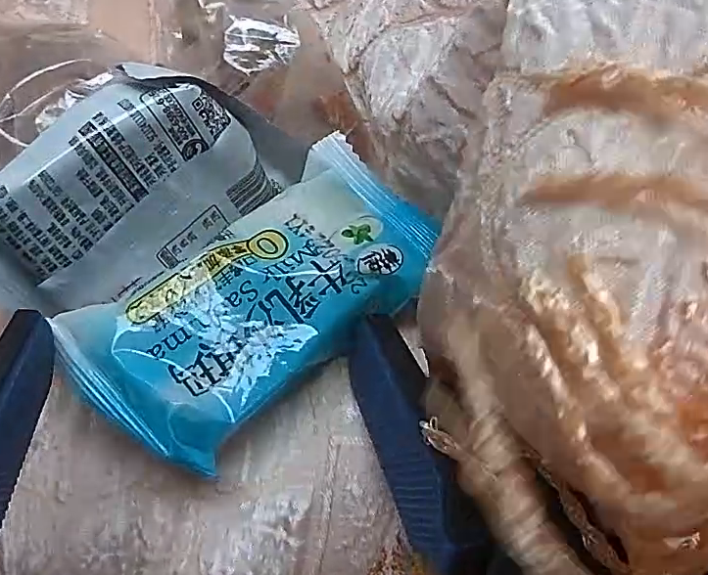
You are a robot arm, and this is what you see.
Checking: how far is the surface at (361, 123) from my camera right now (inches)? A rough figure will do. 5
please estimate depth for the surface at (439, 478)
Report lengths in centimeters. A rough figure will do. 8
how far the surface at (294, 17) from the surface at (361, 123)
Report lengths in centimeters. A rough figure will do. 4
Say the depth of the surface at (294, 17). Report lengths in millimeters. 154
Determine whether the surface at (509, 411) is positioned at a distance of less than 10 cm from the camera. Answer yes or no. yes
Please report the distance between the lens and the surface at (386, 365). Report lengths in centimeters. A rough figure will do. 10
